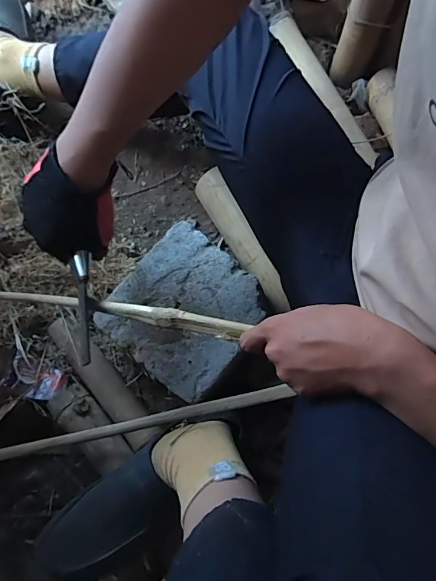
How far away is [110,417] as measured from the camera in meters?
0.568

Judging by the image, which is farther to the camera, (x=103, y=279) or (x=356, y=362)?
(x=103, y=279)

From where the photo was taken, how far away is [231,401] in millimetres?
515

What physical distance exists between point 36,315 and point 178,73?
41.6 cm

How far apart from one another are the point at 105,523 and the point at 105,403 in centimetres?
17.0

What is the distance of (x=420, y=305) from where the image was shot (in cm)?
29.3

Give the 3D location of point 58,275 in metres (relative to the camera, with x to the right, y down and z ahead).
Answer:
(-0.240, -0.017, 0.643)

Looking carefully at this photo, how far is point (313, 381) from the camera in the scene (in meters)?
0.313

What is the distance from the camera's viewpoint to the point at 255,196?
49.0 cm

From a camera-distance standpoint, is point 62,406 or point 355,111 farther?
point 355,111

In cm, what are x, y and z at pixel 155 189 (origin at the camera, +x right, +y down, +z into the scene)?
(-10.3, -17.3, 72.9)

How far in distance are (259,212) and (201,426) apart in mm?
273

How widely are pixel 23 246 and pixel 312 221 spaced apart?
45.9 centimetres

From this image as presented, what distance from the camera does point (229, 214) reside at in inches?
24.39

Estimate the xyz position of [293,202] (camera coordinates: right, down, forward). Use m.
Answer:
(0.097, -0.105, 0.484)

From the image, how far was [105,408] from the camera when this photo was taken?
57.3 centimetres

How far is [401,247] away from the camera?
309 mm

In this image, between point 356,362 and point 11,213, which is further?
point 11,213

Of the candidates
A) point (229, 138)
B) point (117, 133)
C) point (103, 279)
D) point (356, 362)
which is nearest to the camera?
point (356, 362)

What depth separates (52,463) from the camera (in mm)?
610

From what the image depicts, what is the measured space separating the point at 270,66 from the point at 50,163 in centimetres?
28.7

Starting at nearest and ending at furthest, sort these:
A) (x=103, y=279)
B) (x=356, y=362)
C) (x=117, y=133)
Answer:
(x=356, y=362) → (x=117, y=133) → (x=103, y=279)

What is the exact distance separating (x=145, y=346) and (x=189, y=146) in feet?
1.309
